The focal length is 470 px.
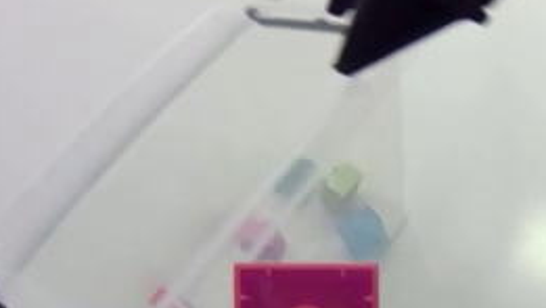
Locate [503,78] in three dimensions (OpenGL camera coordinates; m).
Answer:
(0.240, 0.084, -0.455)

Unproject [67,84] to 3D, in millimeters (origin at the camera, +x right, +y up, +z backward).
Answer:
(-256, 90, -552)

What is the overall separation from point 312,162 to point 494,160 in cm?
24.2

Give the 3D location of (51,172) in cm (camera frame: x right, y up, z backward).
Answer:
(-15.6, -1.0, -30.9)

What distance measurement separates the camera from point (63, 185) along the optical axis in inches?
12.42

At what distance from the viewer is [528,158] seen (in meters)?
0.375

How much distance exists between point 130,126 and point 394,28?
218 millimetres

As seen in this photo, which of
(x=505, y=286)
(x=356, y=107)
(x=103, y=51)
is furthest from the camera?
(x=103, y=51)

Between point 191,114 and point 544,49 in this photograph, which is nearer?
point 191,114

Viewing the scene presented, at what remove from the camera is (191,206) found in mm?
395

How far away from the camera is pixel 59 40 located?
528mm

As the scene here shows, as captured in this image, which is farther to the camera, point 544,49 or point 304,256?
point 544,49

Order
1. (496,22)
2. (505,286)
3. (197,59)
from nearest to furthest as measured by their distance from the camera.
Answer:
(505,286) < (197,59) < (496,22)

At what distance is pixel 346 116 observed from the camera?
0.233m

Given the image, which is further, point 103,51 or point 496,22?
point 103,51

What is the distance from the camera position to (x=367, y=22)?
0.663 ft

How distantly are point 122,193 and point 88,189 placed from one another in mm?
28

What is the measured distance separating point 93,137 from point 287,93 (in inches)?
6.71

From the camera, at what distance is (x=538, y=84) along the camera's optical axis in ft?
1.412

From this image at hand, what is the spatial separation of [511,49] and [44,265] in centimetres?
50.9

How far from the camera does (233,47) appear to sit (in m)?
0.394

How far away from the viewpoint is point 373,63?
21.8cm

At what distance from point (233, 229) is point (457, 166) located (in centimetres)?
26.8
